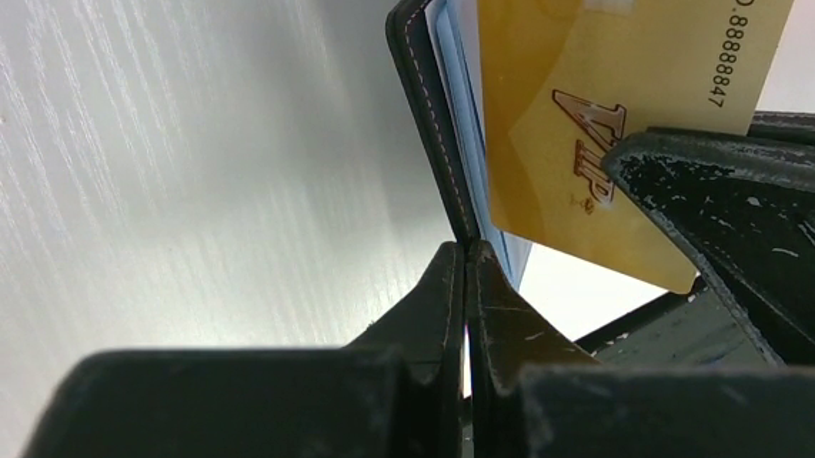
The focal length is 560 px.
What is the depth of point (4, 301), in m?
0.141
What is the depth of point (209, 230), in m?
0.163
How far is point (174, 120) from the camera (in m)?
0.148
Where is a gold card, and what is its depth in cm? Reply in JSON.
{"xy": [600, 54], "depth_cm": 10.4}
